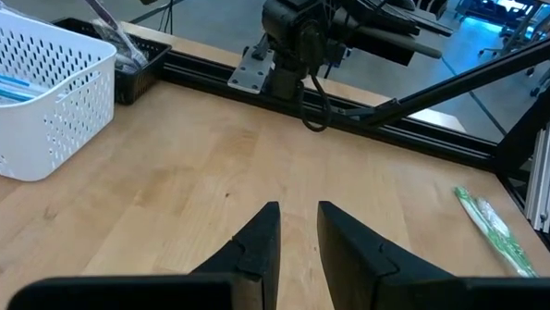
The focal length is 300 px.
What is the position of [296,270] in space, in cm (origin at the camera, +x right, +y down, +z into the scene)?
(1.8, 10.0, 25.7)

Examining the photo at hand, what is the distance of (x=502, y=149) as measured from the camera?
1.486ft

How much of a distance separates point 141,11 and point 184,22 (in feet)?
1.446

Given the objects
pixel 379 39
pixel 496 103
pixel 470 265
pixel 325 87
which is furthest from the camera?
pixel 496 103

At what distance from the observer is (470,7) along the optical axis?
463.4cm

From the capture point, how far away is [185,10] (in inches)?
124.91

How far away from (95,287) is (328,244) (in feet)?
0.222

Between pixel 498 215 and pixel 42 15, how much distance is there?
3167 millimetres

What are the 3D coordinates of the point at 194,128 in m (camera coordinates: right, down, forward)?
(-0.101, -0.033, 0.373)

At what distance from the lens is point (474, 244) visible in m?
0.334

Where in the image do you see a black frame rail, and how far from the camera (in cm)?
(360,110), 45.4 cm

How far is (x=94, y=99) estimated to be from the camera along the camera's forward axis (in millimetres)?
291

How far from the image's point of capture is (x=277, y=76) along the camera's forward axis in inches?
17.03

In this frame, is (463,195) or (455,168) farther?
(455,168)

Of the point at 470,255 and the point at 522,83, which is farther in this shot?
the point at 522,83

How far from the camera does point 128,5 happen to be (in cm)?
294.5

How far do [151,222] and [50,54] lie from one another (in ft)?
0.746

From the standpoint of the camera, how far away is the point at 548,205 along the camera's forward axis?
0.391 meters
